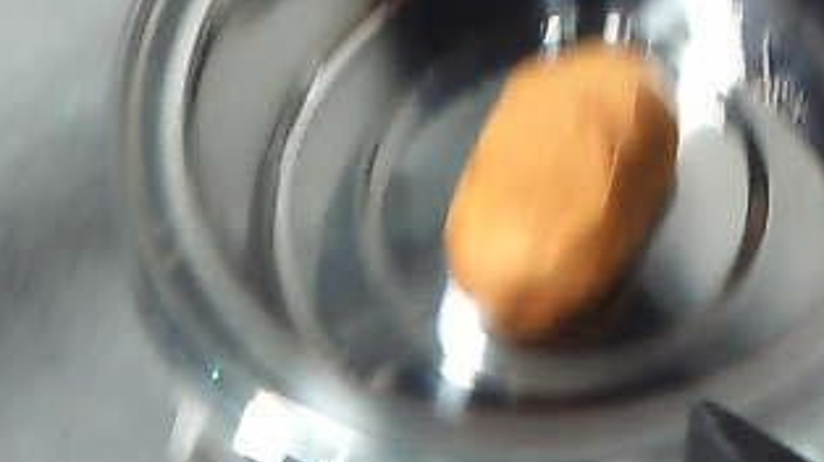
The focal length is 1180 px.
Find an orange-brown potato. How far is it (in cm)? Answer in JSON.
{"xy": [565, 177], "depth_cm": 33.3}
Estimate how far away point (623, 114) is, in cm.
34.0
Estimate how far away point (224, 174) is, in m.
0.375
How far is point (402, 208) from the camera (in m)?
0.423
